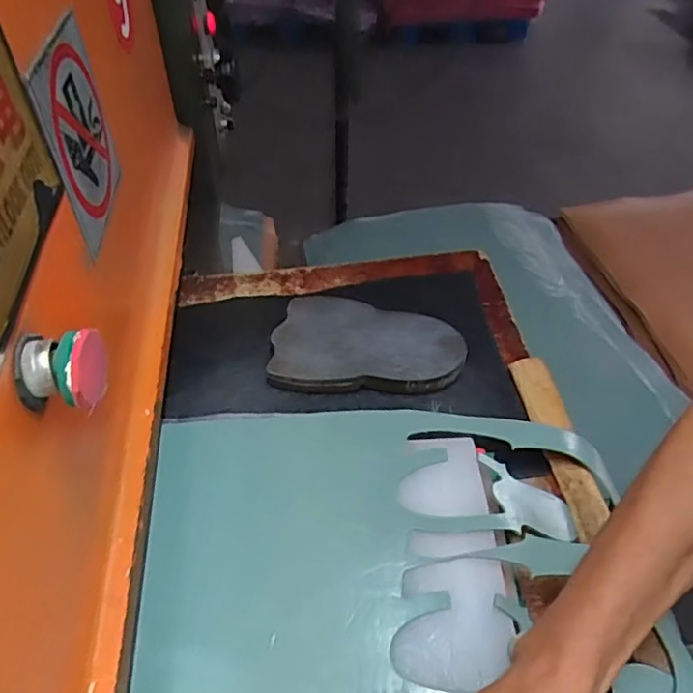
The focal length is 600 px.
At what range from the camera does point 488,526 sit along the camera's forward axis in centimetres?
47.5

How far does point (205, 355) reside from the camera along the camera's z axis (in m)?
0.660

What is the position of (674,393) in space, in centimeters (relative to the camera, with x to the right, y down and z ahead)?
(67.7, 9.8, 123.2)

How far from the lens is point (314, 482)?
50.7cm

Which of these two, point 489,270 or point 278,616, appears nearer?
point 278,616

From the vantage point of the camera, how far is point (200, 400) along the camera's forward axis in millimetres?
619

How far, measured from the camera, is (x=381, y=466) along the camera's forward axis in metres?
0.519

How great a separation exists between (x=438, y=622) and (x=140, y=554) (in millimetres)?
213

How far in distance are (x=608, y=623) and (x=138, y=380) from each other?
1.244 feet

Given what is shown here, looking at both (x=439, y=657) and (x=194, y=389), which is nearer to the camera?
(x=439, y=657)

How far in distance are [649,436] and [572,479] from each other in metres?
0.827

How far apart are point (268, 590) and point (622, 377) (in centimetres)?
104.4

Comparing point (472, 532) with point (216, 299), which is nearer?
point (472, 532)

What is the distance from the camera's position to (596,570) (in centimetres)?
35.4

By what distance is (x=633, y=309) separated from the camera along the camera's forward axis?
1.524 metres

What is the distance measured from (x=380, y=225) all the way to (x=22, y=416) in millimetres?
1446

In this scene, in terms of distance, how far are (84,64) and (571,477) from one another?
1.687ft

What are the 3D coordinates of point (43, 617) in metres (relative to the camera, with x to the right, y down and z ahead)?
(-0.158, 0.142, 0.319)

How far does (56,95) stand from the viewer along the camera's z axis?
37.6 cm

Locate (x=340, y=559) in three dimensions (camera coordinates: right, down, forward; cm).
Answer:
(-0.4, 16.3, 46.3)

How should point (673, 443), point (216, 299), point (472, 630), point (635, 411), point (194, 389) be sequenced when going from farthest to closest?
point (635, 411), point (216, 299), point (194, 389), point (472, 630), point (673, 443)

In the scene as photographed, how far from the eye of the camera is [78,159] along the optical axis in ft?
1.321

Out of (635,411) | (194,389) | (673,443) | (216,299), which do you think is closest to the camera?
(673,443)
